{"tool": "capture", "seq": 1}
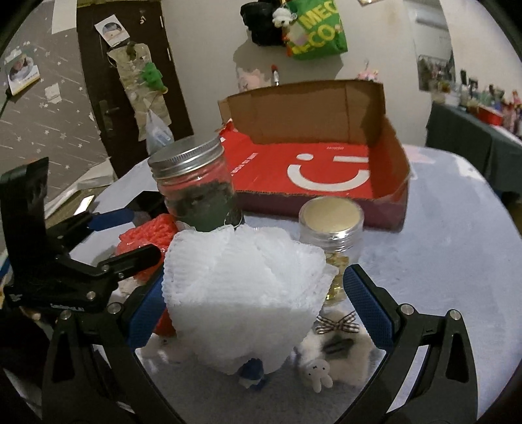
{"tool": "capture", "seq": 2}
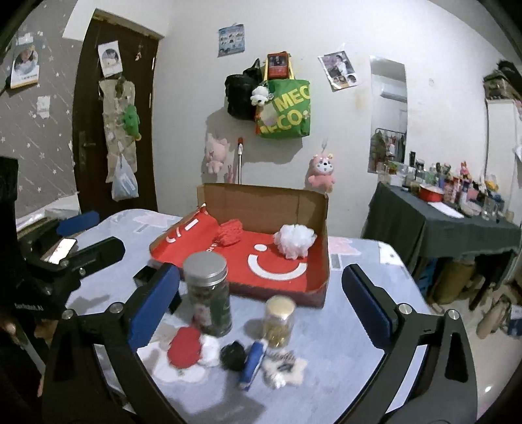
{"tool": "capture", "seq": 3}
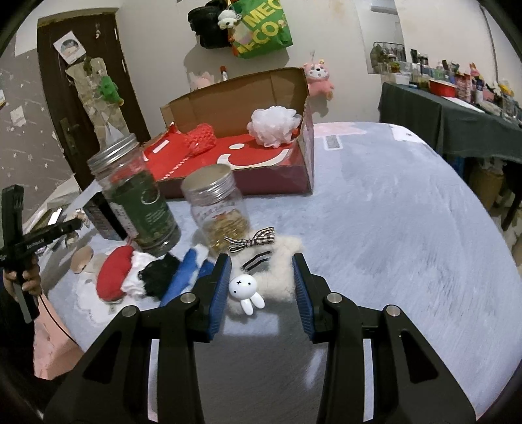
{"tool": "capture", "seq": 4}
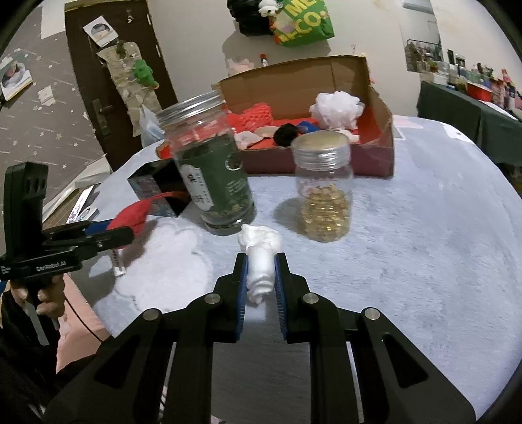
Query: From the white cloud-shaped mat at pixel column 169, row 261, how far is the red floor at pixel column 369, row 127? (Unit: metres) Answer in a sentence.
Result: It comes to 0.346 m.
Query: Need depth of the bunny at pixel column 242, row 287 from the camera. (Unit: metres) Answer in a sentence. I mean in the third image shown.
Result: It's roughly 0.101 m from the lens.
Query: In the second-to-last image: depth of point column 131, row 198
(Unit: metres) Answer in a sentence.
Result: That's 0.159 m.
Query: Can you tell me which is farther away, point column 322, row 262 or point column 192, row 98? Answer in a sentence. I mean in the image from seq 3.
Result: The more distant is point column 192, row 98.
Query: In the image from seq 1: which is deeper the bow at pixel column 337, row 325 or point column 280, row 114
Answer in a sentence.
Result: Point column 280, row 114 lies farther out.
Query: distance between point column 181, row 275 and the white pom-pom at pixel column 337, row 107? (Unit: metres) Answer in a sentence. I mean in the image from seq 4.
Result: I'd say 0.330 m.
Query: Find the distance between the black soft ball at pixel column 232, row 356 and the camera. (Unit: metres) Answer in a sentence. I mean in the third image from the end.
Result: It's about 0.198 m away.
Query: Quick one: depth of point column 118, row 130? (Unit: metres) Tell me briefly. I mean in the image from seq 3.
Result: Approximately 1.056 m.
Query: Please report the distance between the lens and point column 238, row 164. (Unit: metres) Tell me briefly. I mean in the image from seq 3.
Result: 0.324 m or so.
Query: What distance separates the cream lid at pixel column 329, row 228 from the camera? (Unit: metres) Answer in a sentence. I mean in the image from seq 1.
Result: It's about 0.104 m away.
